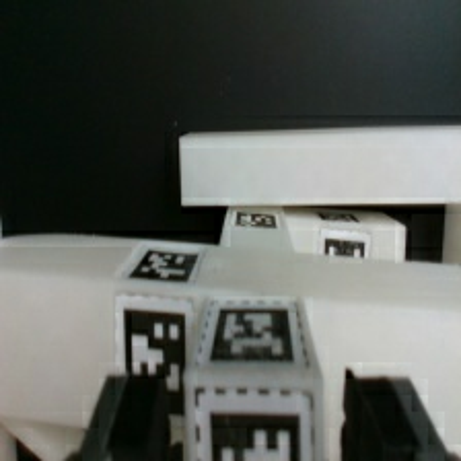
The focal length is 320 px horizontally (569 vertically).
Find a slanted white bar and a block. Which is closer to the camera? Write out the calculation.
Slanted white bar: at (400, 163), depth ≈ 15.7 cm
Block: at (254, 385), depth ≈ 6.6 cm
Depths: 6.6 < 15.7
Answer: block
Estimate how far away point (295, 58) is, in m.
0.182
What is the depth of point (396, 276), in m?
0.109
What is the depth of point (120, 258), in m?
0.114
